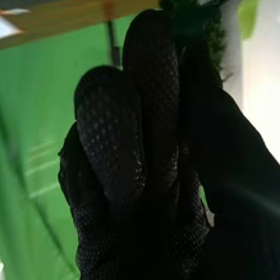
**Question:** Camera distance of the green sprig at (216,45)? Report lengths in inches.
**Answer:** 99.8

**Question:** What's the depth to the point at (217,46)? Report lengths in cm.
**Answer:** 253.5

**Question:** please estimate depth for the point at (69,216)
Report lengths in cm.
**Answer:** 127.6

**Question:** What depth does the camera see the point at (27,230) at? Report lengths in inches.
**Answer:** 46.8

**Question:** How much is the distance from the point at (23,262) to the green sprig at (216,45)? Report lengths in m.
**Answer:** 3.086

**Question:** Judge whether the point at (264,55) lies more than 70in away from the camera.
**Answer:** yes

